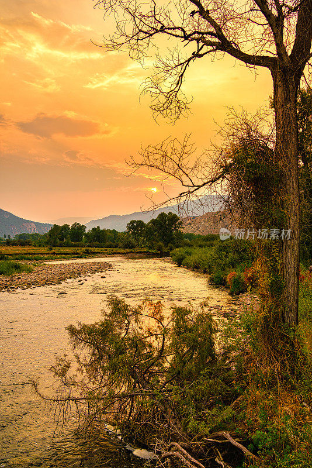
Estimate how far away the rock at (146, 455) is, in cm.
389.6
